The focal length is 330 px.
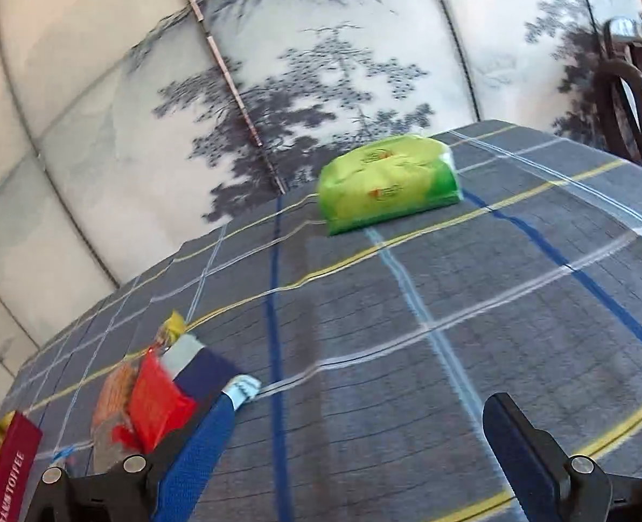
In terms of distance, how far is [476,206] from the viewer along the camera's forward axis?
280 millimetres

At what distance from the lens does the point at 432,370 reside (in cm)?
16.1

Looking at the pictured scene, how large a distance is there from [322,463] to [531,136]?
0.479 m

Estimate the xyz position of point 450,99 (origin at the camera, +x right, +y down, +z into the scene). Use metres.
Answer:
(0.284, -0.384, 0.662)

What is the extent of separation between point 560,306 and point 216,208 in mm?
669

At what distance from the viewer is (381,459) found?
5.14 inches

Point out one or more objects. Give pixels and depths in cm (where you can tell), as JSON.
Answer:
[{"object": "green tissue pack", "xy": [388, 182], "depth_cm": 29.8}, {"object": "tin", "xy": [6, 498]}, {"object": "cloth", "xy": [463, 314], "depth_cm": 18.3}]

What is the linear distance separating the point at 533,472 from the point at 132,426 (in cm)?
25.4

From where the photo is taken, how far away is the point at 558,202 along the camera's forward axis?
0.234 metres

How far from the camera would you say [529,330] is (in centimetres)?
15.2

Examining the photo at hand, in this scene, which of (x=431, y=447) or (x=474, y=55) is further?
(x=474, y=55)

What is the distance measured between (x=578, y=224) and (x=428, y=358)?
0.167 metres

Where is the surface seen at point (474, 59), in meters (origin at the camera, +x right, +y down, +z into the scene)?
(0.341, -0.492, 0.619)

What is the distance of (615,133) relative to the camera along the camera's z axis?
0.607 meters

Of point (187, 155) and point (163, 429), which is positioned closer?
point (163, 429)

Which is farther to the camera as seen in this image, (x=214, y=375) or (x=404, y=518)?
(x=214, y=375)

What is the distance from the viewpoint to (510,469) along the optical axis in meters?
0.070

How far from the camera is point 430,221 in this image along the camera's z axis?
286mm
